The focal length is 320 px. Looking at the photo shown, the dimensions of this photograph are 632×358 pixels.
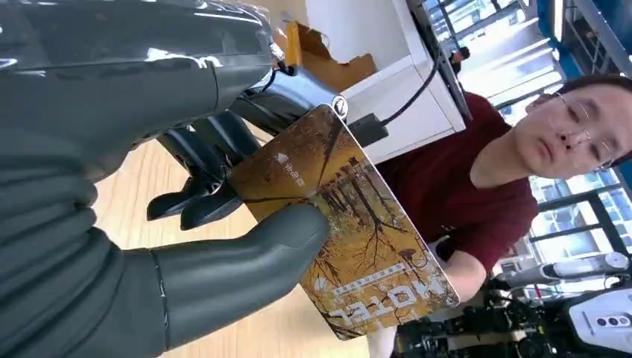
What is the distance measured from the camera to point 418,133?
526mm

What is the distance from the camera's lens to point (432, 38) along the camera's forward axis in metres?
0.385

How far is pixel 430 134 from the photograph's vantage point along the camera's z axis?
0.526 m

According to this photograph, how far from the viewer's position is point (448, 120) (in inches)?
19.17
